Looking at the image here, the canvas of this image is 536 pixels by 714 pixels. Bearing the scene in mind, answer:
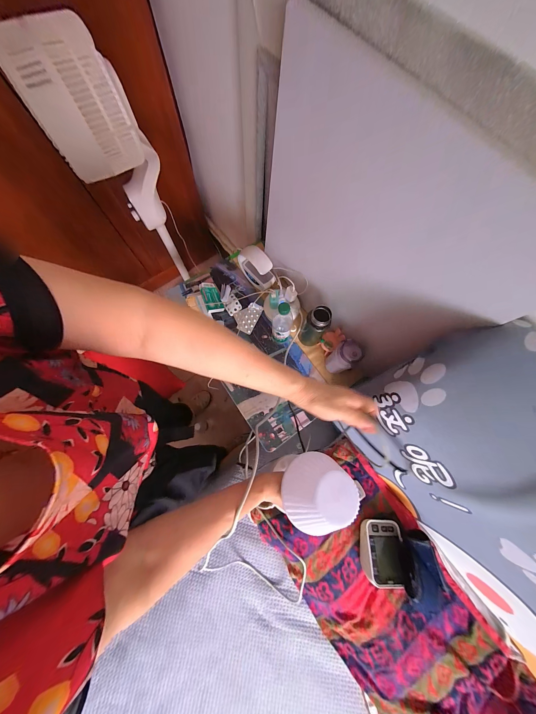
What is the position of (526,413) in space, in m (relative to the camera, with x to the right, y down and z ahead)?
(0.401, 0.087, 0.350)

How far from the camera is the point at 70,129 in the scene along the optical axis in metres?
0.487

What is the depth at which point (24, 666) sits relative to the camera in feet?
0.415

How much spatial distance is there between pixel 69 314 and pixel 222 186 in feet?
4.396

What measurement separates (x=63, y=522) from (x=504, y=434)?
57.4 centimetres

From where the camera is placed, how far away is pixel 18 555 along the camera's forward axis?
0.379ft

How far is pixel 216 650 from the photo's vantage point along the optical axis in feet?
2.217

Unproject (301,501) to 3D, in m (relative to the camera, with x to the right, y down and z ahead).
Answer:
(0.056, 0.244, 0.378)

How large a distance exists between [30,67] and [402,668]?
5.224 feet

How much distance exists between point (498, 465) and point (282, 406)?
0.514 metres

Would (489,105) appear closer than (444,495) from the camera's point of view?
Yes

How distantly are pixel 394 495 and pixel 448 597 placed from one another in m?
0.258

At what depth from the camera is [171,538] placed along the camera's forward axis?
0.324m

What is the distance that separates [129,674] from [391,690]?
73.1 cm

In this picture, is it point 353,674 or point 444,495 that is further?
point 353,674

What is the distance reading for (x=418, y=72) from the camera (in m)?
0.307

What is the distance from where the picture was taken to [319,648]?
67.5 cm

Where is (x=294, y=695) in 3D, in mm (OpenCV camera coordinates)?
(79, 988, 656)

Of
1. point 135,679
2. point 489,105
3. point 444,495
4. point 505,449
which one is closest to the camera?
point 489,105

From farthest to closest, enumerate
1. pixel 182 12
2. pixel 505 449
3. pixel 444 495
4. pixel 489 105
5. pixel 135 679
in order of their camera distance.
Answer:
pixel 135 679 → pixel 182 12 → pixel 444 495 → pixel 505 449 → pixel 489 105

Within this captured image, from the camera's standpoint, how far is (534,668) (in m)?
0.582

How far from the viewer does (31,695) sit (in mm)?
118
